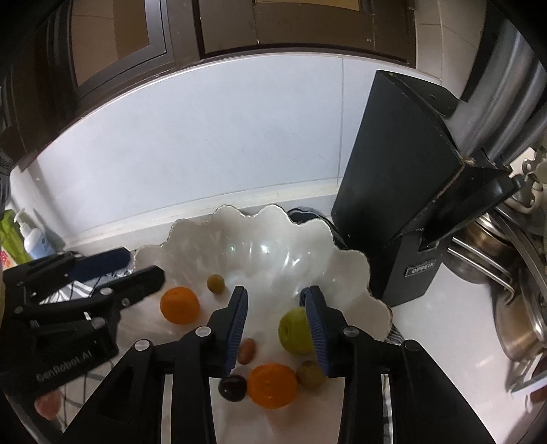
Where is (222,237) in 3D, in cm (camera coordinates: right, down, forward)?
(-7.0, 0.3, 26.2)

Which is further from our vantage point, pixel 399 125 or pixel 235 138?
pixel 235 138

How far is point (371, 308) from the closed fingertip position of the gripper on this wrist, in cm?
9.4

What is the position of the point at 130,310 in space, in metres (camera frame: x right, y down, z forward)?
(-0.171, 0.088, 0.191)

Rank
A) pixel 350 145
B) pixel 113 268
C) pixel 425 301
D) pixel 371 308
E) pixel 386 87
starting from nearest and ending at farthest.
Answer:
1. pixel 386 87
2. pixel 113 268
3. pixel 371 308
4. pixel 425 301
5. pixel 350 145

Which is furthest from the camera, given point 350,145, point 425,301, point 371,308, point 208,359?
point 350,145

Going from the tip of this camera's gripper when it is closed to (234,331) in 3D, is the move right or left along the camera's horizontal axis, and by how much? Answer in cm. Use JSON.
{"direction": "left", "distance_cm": 1.9}

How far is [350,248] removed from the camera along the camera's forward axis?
0.795 ft

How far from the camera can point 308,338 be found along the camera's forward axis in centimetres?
16.6

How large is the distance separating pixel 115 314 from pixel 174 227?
179 millimetres

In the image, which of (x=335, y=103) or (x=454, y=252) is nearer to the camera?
(x=454, y=252)

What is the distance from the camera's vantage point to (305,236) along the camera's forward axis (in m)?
0.238

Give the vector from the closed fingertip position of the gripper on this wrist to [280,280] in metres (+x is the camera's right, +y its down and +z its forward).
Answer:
(0.004, 0.017, 0.120)

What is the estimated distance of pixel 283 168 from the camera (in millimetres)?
290

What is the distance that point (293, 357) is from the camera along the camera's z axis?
0.608 ft

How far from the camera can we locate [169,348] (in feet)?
0.216

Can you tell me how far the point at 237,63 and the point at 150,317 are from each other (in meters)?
0.313

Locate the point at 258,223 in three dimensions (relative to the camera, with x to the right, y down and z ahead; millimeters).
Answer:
(-22, -14, 258)

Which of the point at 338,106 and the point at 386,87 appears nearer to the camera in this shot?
the point at 386,87

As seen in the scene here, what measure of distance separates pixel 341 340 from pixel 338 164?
0.276m

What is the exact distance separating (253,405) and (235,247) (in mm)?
187

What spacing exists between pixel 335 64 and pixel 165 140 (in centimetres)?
23.5

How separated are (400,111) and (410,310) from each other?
8.74 inches

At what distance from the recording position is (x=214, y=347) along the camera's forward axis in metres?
0.071

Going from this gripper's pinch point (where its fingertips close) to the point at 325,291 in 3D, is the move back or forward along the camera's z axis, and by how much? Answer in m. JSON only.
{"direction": "forward", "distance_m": 0.087}

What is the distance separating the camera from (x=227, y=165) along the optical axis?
272mm

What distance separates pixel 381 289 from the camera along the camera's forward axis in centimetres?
19.2
